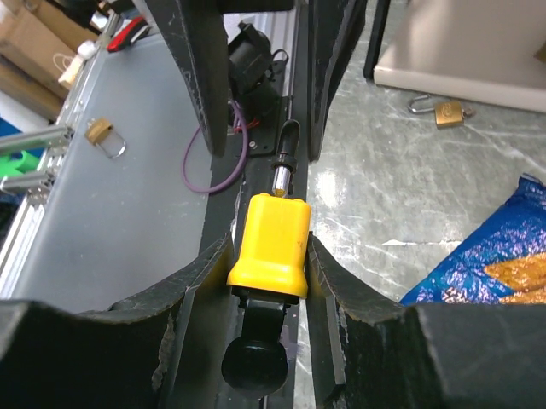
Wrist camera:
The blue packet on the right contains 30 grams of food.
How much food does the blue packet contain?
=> The blue packet contains 30 grams of food.
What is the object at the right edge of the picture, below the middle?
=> It is a shiny blue packet with orange-brown food pictured on it.
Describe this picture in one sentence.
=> A dark gripper holds a yellow and black object above a grey surface, with padlocks, a shiny blue packet and another set of gripper fingers in view.
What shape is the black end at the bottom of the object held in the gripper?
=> It is rounded, like a knob.
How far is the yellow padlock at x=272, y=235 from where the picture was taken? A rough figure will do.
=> Close to 0.12 m.
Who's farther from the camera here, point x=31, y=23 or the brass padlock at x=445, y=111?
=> Point x=31, y=23 lies farther out.
